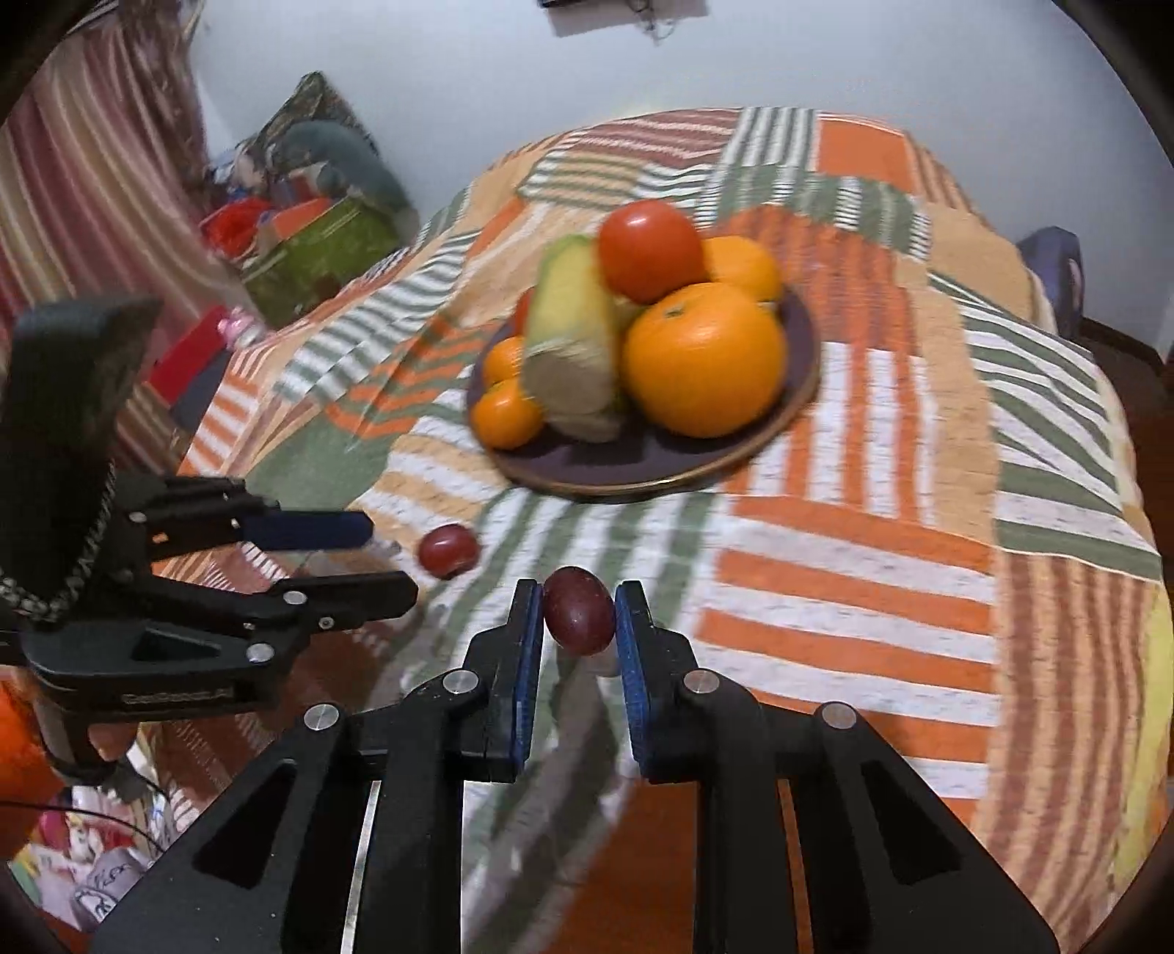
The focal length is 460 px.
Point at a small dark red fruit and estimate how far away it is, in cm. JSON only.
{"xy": [577, 604], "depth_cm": 11.4}
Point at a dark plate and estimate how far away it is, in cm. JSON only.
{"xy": [646, 461], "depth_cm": 18.6}
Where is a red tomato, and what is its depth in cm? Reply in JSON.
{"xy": [650, 246], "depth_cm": 16.3}
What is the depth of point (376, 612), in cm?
14.1
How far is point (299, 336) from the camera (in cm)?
36.7
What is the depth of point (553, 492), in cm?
19.5
